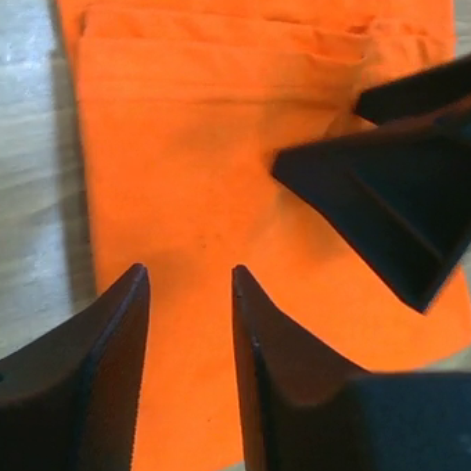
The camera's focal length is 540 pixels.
How far am I from the orange cloth seen at <236, 3>, measured at the fingertips?
Approximately 0.127 meters

